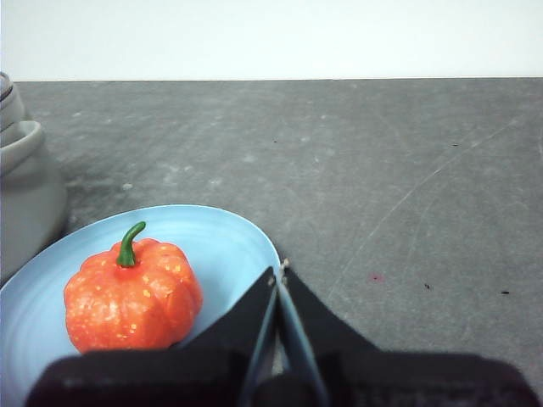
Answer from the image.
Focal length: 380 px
(1) For this image, determine the depth of the pumpkin located at 133,295.
Solution: 22 centimeters
(2) how far away is the plate located at 220,237 from the camera in this shot
Solution: 33 centimeters
(3) dist the plate located at 220,237 to the spot at 171,13?
Solution: 57 centimeters
(4) Which has the lower depth value, the spot at 266,182 or the spot at 171,13?
Solution: the spot at 266,182
